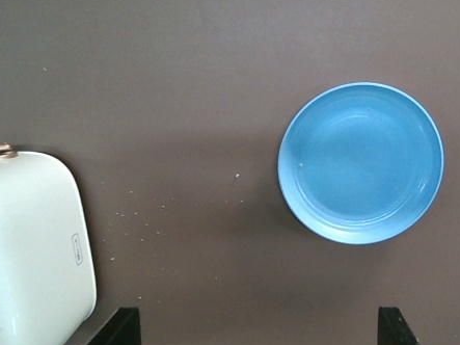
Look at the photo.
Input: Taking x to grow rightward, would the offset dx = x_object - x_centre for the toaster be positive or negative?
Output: Negative.
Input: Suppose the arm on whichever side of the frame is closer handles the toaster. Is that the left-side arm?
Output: Yes.
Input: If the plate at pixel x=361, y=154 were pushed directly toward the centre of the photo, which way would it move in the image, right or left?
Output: Left.
